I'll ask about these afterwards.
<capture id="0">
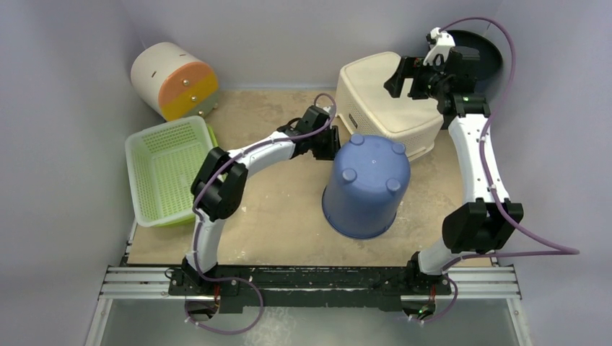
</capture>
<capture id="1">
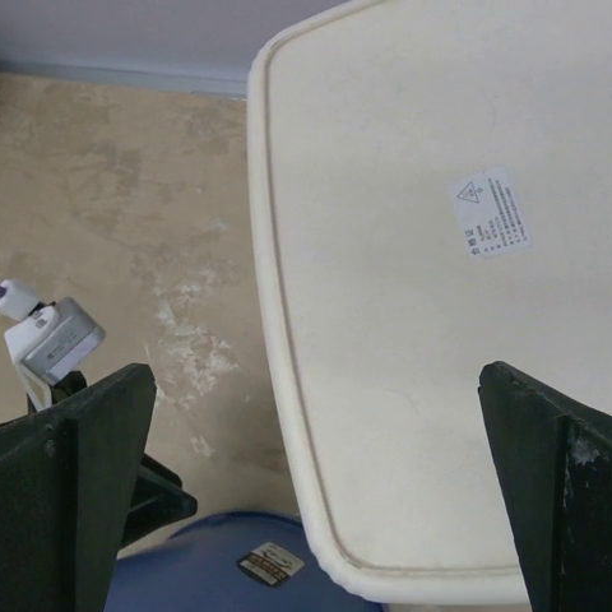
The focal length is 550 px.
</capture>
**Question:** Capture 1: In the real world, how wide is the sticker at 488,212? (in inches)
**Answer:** Side to side, the width of the sticker at 488,212 is about 1.2 in.

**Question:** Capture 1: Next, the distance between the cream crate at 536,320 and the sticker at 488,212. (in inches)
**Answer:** The segment joining the cream crate at 536,320 and the sticker at 488,212 has a length of 2.4 in.

